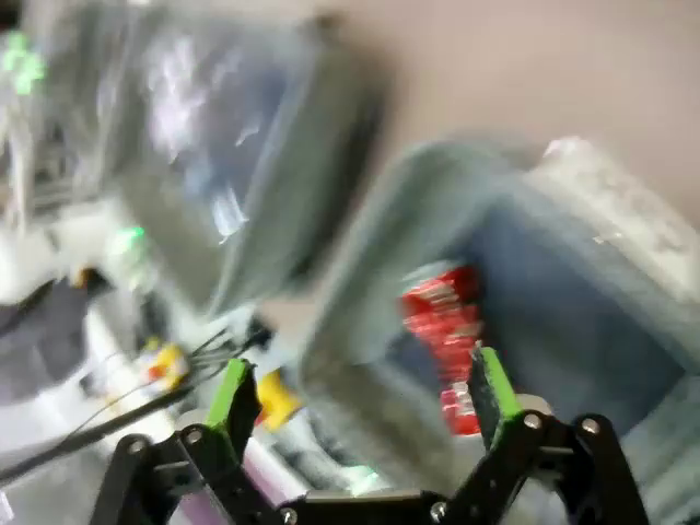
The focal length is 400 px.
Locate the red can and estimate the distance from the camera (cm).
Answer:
[443, 329], 26.0 cm

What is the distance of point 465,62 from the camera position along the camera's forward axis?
25.1 centimetres

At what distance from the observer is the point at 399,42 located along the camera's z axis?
27.5 cm

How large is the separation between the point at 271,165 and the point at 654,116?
0.823 ft

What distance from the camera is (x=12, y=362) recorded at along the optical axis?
2.615 meters

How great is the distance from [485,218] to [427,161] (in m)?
0.072

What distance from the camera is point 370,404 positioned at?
0.330m

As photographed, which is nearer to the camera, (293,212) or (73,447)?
(293,212)

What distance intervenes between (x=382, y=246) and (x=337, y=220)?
2.77 inches

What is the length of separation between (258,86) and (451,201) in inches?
9.12

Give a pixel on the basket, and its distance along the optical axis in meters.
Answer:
[524,175], 0.178 meters

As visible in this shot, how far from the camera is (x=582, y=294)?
23.5 centimetres

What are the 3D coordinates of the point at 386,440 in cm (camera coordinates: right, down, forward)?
(2.9, 13.7, 30.3)

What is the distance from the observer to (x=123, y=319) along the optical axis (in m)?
0.974

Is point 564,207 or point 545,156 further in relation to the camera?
point 545,156

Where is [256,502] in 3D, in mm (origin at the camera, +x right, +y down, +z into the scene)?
(-21, 52, 78)

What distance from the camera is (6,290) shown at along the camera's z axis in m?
0.584

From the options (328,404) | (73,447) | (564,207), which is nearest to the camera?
(564,207)

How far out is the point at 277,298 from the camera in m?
0.422
